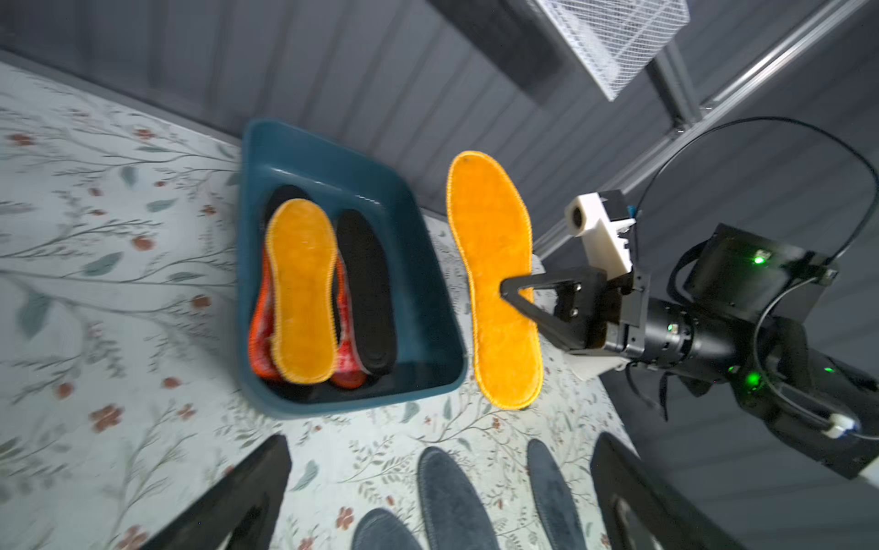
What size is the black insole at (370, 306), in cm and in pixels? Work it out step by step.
True span ≈ 22.7 cm
Edges: (355, 211), (382, 375)
Apparent span = √((382 − 355)² + (375 − 211)²) = 166 px
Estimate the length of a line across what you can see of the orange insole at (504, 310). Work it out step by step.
True span ≈ 22.7 cm
Edges: (477, 152), (521, 408)
Apparent span = √((521 − 477)² + (408 − 152)²) = 260 px
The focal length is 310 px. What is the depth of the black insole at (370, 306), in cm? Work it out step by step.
Depth = focal length × true span ÷ apparent span = 310 × 22.7 ÷ 166 = 42.4 cm
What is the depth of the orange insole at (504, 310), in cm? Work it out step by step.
Depth = focal length × true span ÷ apparent span = 310 × 22.7 ÷ 260 = 27.1 cm
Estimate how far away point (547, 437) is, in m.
0.500
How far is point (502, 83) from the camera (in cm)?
50.3
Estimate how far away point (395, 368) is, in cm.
38.6
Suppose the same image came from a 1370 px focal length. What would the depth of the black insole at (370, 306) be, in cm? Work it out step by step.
Depth = focal length × true span ÷ apparent span = 1370 × 22.7 ÷ 166 = 187.3 cm
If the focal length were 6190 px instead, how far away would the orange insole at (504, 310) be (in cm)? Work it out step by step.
Depth = focal length × true span ÷ apparent span = 6190 × 22.7 ÷ 260 = 540.4 cm
